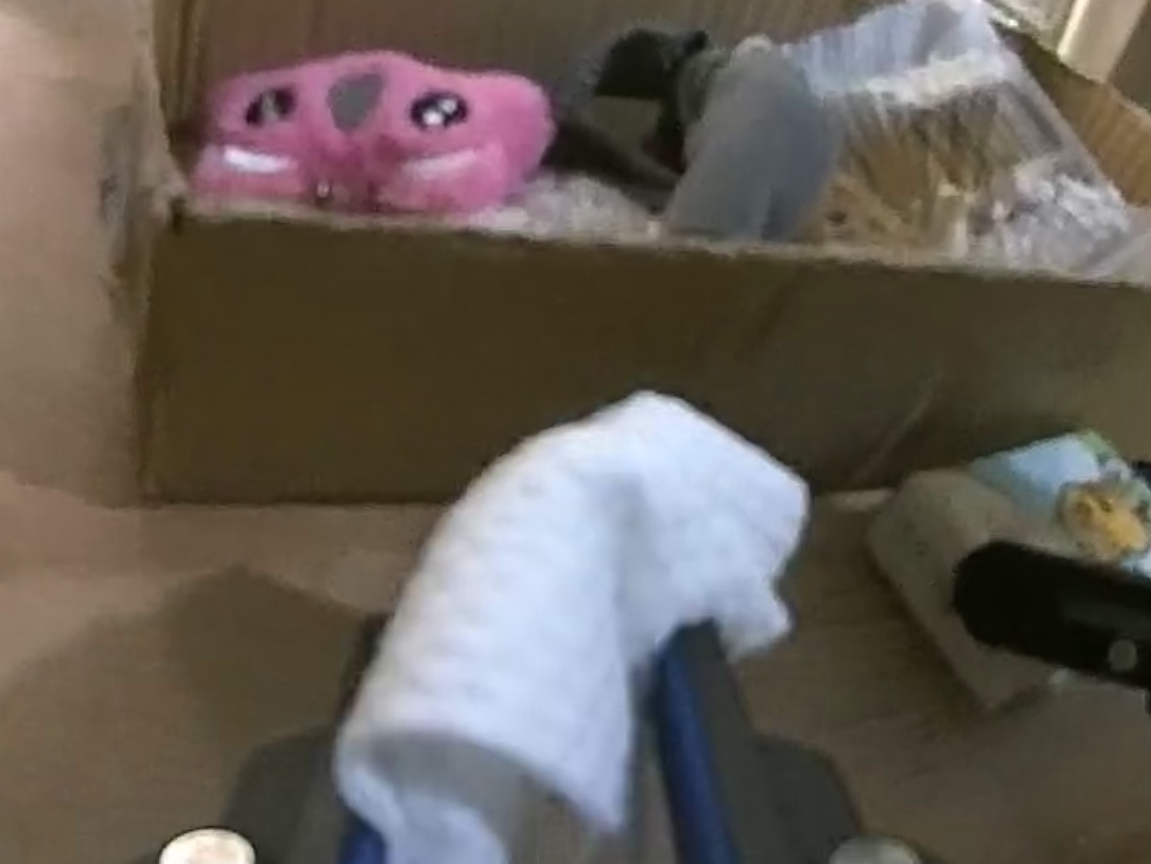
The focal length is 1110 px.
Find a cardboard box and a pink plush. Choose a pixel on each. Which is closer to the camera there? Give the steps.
Cardboard box: pixel (313, 359), depth ~ 16.0 cm
Pink plush: pixel (362, 129), depth ~ 21.6 cm
Depths: 16.0 < 21.6
Answer: cardboard box
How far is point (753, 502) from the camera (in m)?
0.128
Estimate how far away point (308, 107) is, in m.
0.219
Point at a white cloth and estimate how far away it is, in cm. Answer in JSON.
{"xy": [634, 522], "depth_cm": 11.3}
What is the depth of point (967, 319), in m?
0.190
